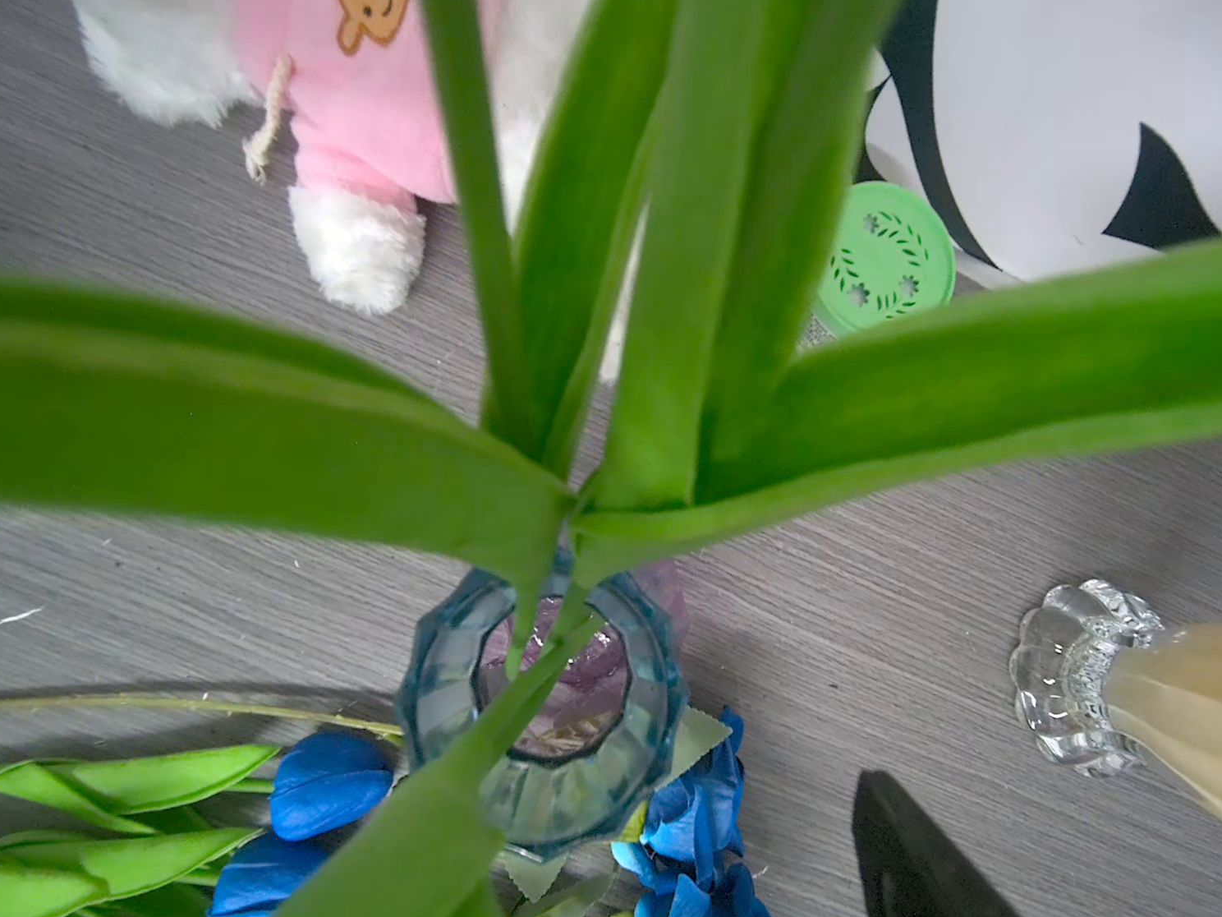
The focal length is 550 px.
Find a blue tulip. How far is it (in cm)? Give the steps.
Pixel: (337, 777)
Endpoints: (305, 738), (343, 825)
Size in pixels = sqrt((343 - 305)^2 + (825 - 738)^2) = 95 px
Actual size: about 3.8 cm
Depth = focal length * actual size / size in pixels = 550 * 3.8 / 95 = 22.0 cm
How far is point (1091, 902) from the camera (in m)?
0.28
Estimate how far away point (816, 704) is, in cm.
27.1
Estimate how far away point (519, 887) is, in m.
0.24
